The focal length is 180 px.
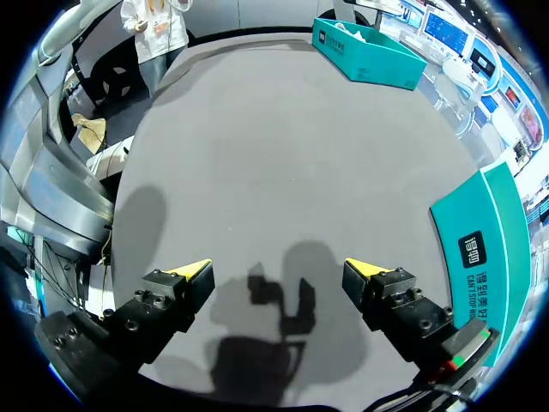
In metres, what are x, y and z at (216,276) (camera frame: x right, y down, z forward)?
(-0.084, 0.108, 0.221)

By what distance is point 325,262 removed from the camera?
0.23 meters

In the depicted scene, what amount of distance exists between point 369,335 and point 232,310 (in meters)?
0.20

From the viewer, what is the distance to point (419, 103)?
413mm

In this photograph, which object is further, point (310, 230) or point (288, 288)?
point (310, 230)

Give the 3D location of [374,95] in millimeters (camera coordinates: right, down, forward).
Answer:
(271, -287, 401)

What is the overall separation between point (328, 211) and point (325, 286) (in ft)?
0.35

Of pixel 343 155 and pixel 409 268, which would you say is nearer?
pixel 409 268

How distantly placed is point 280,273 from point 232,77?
1.664 ft

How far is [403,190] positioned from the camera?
0.28 meters

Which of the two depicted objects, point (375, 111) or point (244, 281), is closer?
point (244, 281)

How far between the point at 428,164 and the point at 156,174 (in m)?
0.57

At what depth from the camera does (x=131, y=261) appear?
0.22m

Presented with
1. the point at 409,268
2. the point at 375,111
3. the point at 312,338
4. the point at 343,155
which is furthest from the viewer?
the point at 375,111

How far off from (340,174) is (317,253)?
135 mm

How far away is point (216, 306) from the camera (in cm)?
20.4

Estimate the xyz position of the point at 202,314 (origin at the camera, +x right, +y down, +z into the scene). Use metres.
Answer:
(-0.105, 0.161, 0.197)

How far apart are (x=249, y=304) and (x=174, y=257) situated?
130 mm

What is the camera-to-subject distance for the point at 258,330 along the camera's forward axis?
0.625ft

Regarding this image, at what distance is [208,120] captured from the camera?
34.9 centimetres

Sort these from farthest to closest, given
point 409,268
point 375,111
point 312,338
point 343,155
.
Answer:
point 375,111, point 343,155, point 409,268, point 312,338

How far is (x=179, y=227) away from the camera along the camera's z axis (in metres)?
0.25

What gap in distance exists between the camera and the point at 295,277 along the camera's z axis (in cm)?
22.3
